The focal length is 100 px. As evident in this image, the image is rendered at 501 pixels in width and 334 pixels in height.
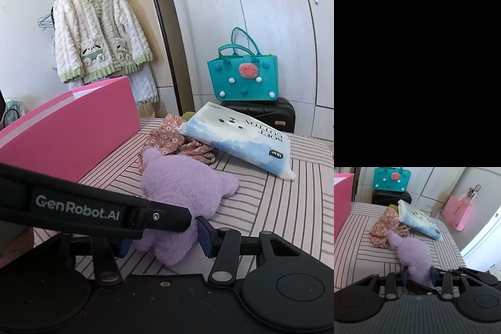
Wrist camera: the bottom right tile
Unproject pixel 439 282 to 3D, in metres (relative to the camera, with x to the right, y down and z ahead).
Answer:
(0.026, 0.038, 0.107)

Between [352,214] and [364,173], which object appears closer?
[352,214]

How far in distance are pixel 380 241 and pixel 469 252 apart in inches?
34.20

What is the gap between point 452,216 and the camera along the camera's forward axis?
84.0 centimetres

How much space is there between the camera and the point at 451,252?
27.0 cm

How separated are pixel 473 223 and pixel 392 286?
82.9cm

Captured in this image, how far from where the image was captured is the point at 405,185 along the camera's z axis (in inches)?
26.31

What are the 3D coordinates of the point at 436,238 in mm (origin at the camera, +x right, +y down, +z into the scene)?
(53, -33, 260)

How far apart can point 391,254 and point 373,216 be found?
12.8cm

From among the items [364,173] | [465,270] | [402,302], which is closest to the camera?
[402,302]

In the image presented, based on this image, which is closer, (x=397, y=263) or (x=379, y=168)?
(x=397, y=263)

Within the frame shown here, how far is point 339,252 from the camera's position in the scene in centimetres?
13.7

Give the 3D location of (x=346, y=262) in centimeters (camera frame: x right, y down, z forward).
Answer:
(-12.5, 2.3, 13.4)

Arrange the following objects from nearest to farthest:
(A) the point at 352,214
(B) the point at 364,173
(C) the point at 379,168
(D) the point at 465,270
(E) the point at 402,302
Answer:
(E) the point at 402,302 < (D) the point at 465,270 < (A) the point at 352,214 < (C) the point at 379,168 < (B) the point at 364,173

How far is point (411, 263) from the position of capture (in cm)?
14.8

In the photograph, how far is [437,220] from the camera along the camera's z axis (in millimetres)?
364

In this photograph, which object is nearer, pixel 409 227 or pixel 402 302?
pixel 402 302

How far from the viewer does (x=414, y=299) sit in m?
0.056

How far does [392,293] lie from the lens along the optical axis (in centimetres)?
6.3

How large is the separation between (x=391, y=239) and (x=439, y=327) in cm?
14.4

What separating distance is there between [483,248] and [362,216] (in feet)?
3.286

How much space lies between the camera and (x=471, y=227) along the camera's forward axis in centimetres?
70.8

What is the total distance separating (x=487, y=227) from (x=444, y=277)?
29.64 inches
